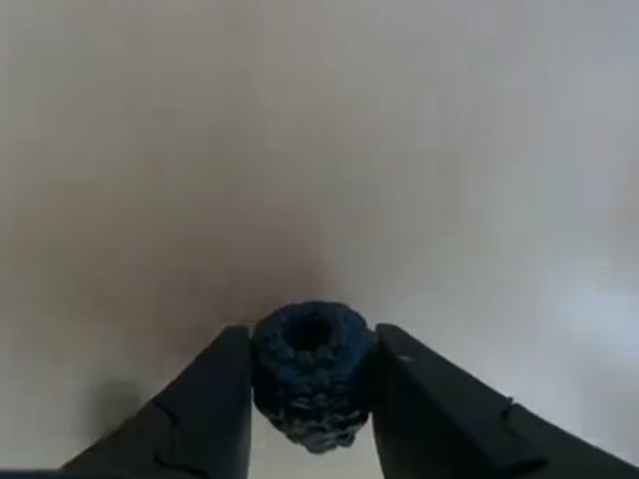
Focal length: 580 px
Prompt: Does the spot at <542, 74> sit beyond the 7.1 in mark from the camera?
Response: no

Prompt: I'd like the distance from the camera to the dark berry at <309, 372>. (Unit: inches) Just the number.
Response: 3.7

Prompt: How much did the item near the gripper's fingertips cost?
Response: The photo can't show that

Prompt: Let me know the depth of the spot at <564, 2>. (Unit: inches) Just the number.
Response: 4.3

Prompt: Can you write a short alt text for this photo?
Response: A small, dark, bumpy object with a hollow in its top sits between two black gripper fingers above a blurry pale surface.

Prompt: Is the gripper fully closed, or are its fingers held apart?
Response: Held apart, partly open

